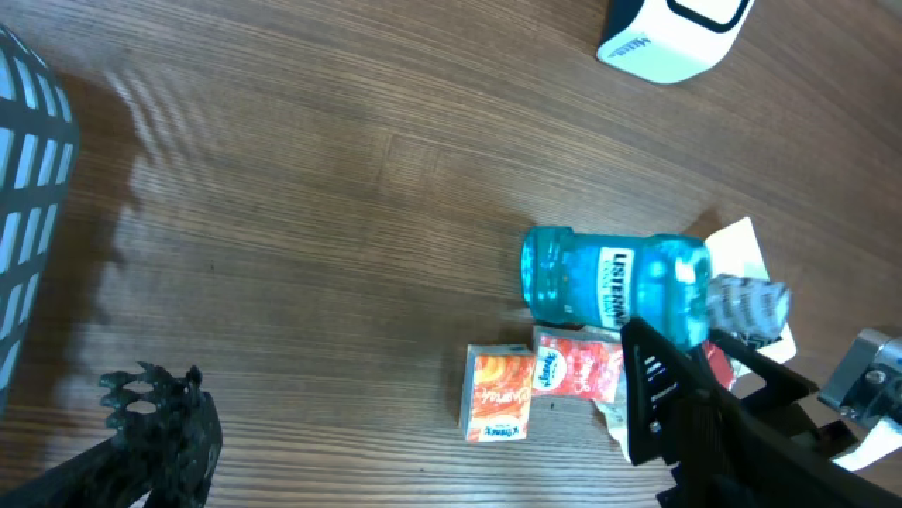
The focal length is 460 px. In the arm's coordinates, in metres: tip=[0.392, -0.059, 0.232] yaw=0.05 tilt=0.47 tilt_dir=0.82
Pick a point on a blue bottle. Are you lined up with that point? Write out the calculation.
Blue bottle: at (602, 280)
Spot straight below the gripper: (332, 258)
Error right in the picture ≈ 0.160 m
Error up in the picture ≈ -0.008 m
Picture right, in the arm's axes = (cos(yaw), sin(yaw)) = (cos(0.05), sin(0.05)) = (0.999, 0.050)
Picture up, in the arm's axes = (-sin(yaw), cos(yaw)) = (-0.050, 0.999)
Move = error right × picture right + error up × picture up = 0.160 × (0.999, 0.050) + (-0.008) × (-0.050, 0.999) = (0.160, 0.000) m
Target = tip + move = (0.392, -0.059) + (0.160, 0.000) = (0.552, -0.059) m
Distance to move = √(0.160² + 0.000²) = 0.160 m
Lined up (within 0.02 m)? 0.160 ≥ 0.02, so no
